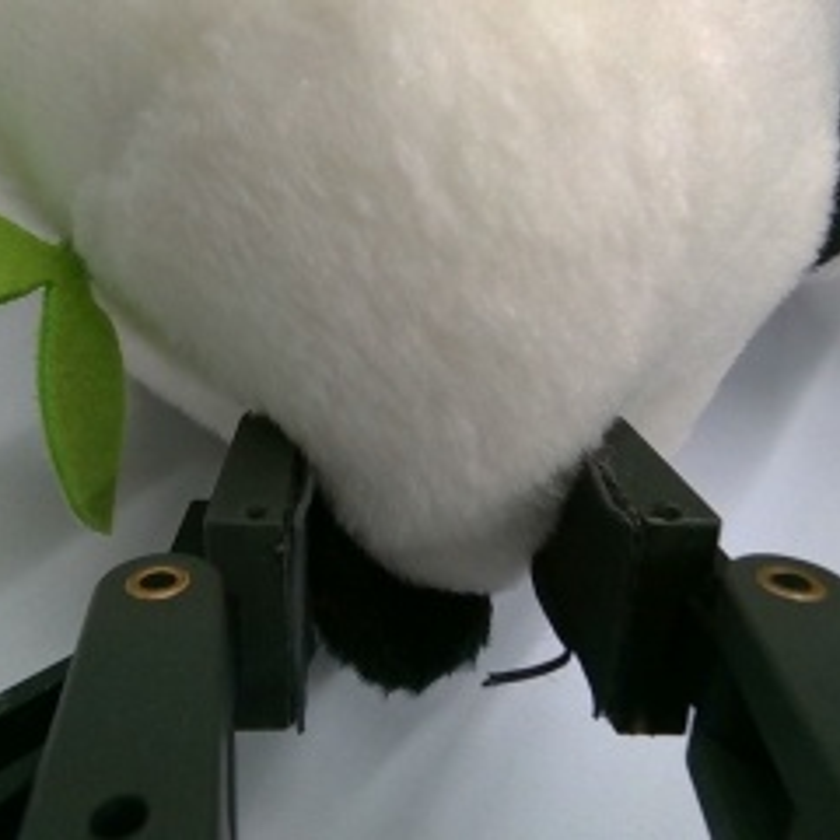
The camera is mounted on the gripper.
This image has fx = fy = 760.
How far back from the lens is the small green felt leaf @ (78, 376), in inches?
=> 3.8 inches.
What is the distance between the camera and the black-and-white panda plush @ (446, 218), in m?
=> 0.077 meters.
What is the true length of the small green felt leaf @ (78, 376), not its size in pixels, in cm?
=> 3.5 centimeters.
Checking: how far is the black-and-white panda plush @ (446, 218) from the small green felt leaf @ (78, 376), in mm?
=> 51 millimeters.
